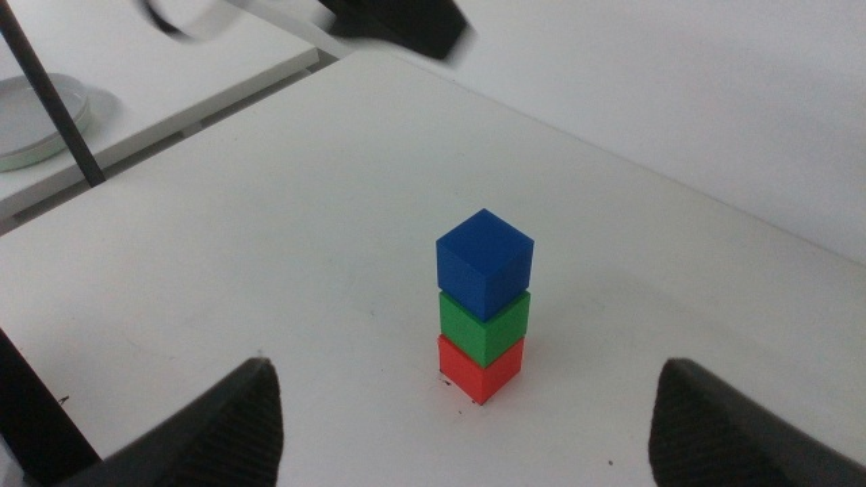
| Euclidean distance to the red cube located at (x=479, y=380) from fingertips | 37.6 centimetres. |
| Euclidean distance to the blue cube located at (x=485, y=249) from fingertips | 30.5 centimetres. |
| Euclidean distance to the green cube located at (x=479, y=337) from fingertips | 33.4 centimetres. |
